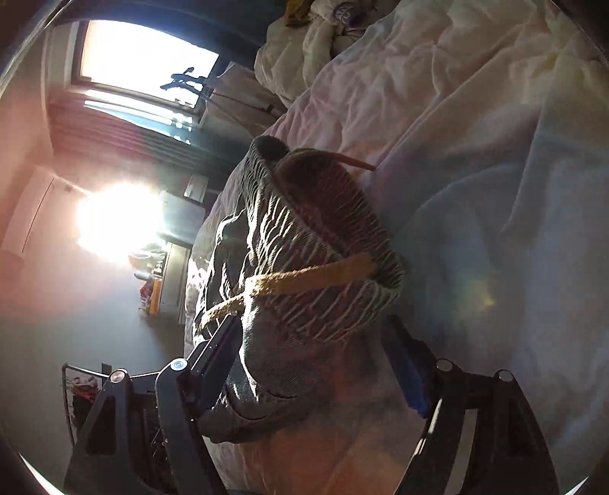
[request] What's the depth to the surface at x=298, y=125? Roughly is fine.
[reply] 0.32 metres
[request] which one closer to camera, the surface at x=457, y=203 or the surface at x=319, y=95?
[reply] The surface at x=457, y=203
[request] the depth at the surface at x=467, y=147? Roughly is fine.
[reply] 0.11 metres
[request] Between the surface at x=457, y=203 and the surface at x=407, y=175, how far is it? Roughly is fine.
[reply] 0.05 metres
[request] camera to the surface at x=407, y=175 distance pls
Roughly is fine.
[reply] 0.15 metres
[request] what depth is the surface at x=243, y=130 at
Roughly is fine.
[reply] 1.39 metres
[request] I'd like the distance from the camera to the surface at x=151, y=178. Roughly is fine.
[reply] 1.62 metres
[request] In the actual world, the surface at x=243, y=130 is how far from the surface at x=298, y=125? Roughly is fine.
[reply] 1.33 metres
